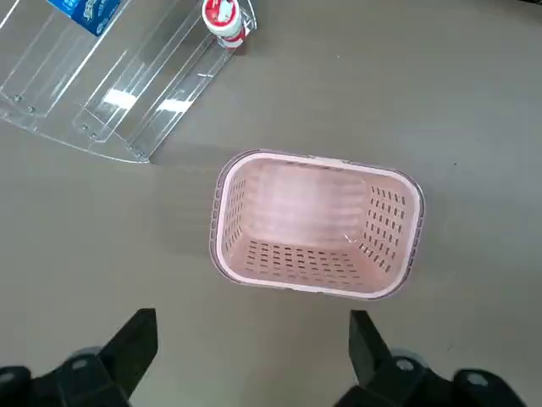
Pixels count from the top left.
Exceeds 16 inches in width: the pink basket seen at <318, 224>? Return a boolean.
false
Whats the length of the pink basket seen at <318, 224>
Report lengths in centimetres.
approx. 29.9 centimetres
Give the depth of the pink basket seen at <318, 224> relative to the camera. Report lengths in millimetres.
approx. 644 millimetres
